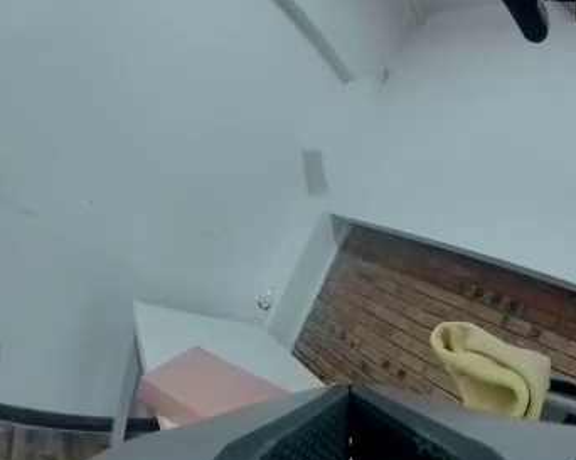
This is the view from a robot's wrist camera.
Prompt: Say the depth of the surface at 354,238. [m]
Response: About 1.28 meters.

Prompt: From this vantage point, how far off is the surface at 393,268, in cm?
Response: About 105 centimeters.

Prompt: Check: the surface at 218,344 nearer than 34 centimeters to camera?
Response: No.

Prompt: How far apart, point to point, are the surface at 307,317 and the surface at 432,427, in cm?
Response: About 130 centimeters.

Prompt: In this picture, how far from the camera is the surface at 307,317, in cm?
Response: About 129 centimeters.

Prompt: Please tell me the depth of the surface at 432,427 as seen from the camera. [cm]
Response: About 5 centimeters.

